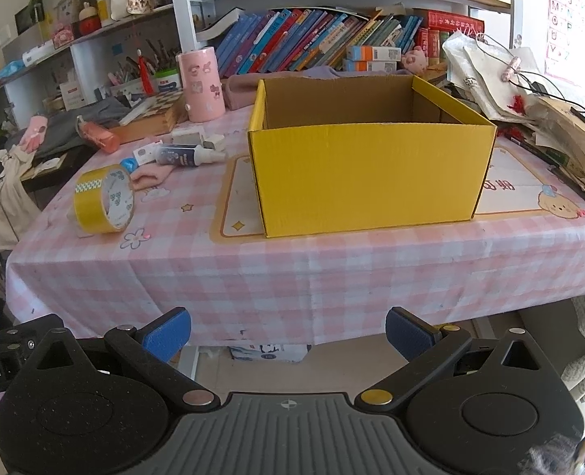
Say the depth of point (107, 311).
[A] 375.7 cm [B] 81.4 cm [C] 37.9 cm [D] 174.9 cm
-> C
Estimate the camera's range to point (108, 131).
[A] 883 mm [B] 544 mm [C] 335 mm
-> B
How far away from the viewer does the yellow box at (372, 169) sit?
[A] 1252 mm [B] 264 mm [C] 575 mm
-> B
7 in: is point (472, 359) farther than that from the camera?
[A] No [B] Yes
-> A
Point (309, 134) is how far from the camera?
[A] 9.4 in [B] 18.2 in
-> A
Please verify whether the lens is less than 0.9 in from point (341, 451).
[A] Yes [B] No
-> B
